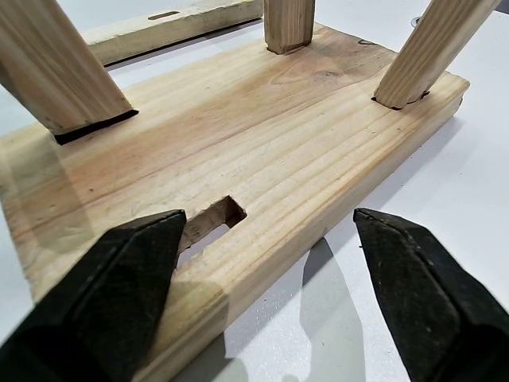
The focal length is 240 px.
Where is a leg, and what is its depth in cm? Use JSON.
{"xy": [449, 23], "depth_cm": 11.5}
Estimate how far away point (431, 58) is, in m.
0.128
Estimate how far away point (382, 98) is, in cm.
15.5
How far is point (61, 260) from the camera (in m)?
0.094
